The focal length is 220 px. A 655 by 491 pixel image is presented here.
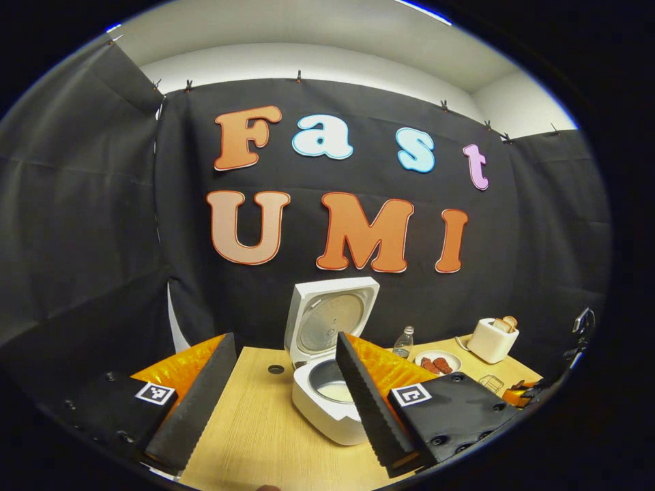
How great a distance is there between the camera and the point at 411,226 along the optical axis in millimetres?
796

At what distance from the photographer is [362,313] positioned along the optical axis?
1.735ft

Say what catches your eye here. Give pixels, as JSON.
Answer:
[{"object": "pot", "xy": [335, 390]}]

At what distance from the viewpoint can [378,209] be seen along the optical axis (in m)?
0.770

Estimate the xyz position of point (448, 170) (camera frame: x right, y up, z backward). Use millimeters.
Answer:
(552, 367, -804)

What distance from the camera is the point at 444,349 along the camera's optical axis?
0.755m

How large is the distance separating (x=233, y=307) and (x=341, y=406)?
679mm

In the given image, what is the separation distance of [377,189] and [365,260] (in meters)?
0.297

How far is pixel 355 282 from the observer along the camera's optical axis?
489 mm

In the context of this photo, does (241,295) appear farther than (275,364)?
Yes

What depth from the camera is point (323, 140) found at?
28.88 inches

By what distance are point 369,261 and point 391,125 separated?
2.099 ft

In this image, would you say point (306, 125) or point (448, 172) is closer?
point (306, 125)

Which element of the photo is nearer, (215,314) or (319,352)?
(319,352)

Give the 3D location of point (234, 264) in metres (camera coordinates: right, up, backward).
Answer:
(-0.358, -0.087, -0.782)

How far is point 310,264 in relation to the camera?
30.53 inches

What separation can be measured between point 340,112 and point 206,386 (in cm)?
96.4

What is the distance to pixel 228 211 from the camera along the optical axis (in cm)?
74.1
